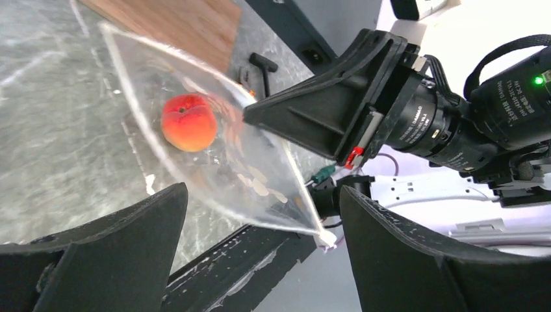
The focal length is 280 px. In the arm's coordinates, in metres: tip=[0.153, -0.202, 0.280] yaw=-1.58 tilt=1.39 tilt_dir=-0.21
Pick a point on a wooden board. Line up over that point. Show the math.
Wooden board: at (192, 24)
Where the gripper would land: (94, 236)
Gap right in the picture ≈ 0.057 m
Gap up in the picture ≈ 0.363 m
Picture right, in the arm's axes = (cos(yaw), sin(yaw)) = (cos(-1.58), sin(-1.58)) = (-0.009, -1.000)
Picture up, in the arm's axes = (-sin(yaw), cos(yaw)) = (1.000, -0.009)
Move = gap right × picture right + gap up × picture up = 0.057 × (-0.009, -1.000) + 0.363 × (1.000, -0.009) = (0.362, -0.060) m
Target = tip + move = (0.153, -0.202) + (0.362, -0.060) = (0.515, -0.262) m
Distance to move = √(0.362² + (-0.060)²) = 0.367 m
Already lined up (within 0.02 m)? 0.367 ≥ 0.02, so no
